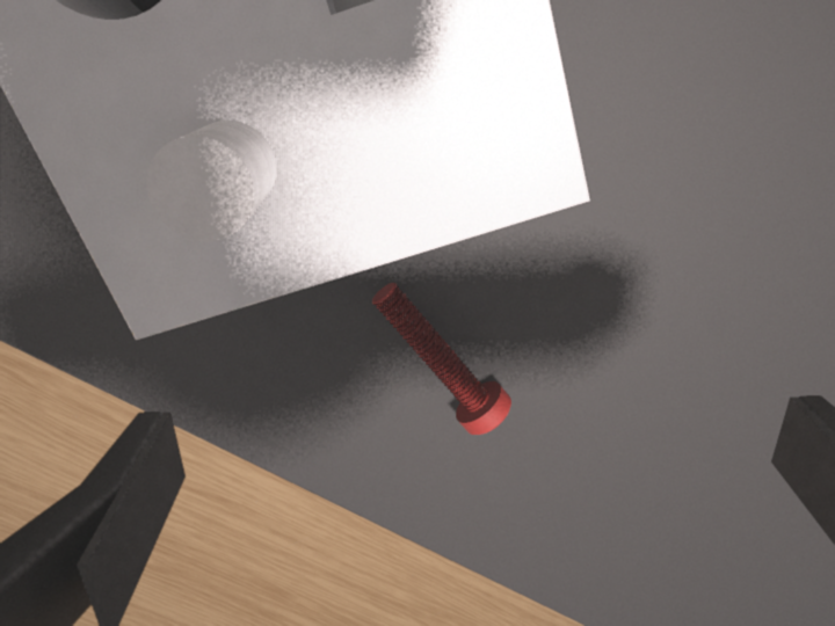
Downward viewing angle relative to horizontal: 67°
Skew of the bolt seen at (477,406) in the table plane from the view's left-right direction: 52°
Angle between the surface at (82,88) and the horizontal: 0°
